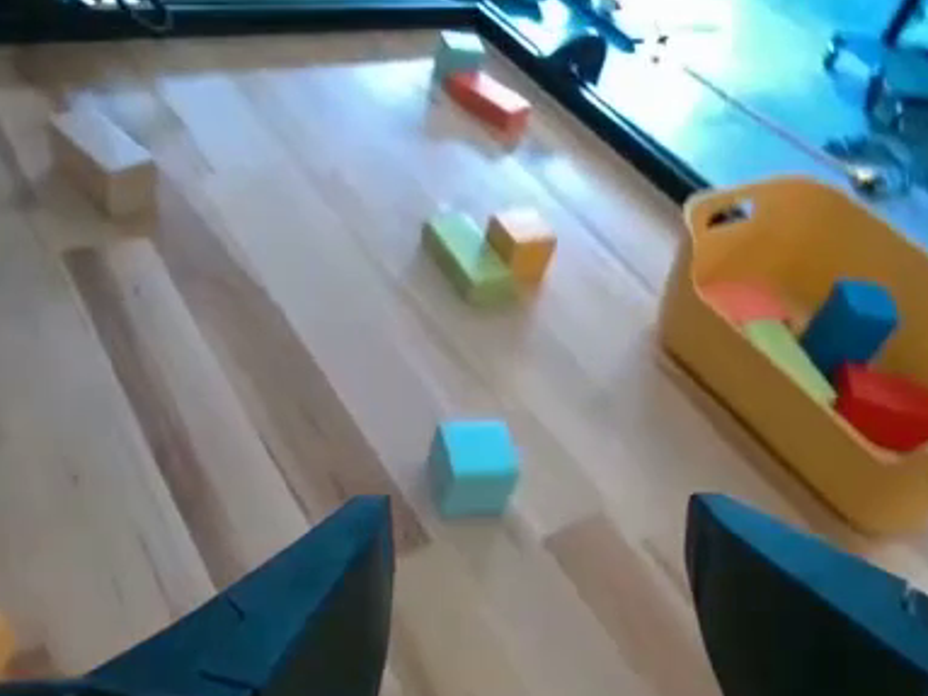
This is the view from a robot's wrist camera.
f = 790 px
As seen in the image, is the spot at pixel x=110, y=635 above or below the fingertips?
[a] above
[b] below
b
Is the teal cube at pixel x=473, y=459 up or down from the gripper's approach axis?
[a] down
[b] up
a
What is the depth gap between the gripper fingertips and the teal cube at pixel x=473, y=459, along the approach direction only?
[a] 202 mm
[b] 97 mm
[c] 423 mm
a
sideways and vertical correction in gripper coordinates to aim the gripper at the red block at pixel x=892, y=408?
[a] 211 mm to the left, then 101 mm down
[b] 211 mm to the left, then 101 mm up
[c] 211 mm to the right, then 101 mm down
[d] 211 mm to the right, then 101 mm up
c
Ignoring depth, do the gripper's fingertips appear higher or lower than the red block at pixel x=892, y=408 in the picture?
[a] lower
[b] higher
a
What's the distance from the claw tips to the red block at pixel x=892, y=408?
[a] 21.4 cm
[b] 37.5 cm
b
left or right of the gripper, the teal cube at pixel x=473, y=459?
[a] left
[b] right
a
